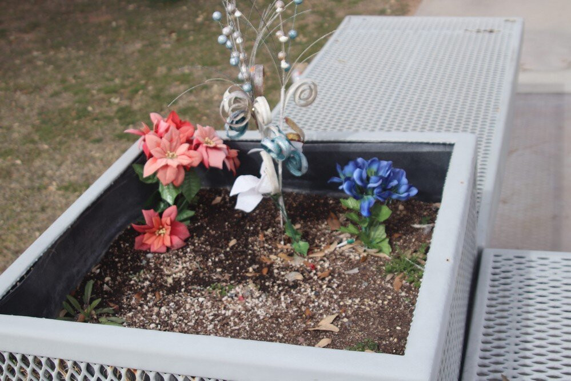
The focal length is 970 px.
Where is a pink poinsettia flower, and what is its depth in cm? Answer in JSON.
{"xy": [163, 129], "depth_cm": 207.3}
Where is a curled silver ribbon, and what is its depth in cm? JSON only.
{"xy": [235, 111], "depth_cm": 190.0}
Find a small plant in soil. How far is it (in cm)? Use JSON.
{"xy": [368, 195], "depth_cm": 198.1}
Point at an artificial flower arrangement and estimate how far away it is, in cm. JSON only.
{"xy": [175, 176], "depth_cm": 204.5}
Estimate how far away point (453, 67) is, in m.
2.766
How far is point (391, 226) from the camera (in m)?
2.080
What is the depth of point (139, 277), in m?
2.037
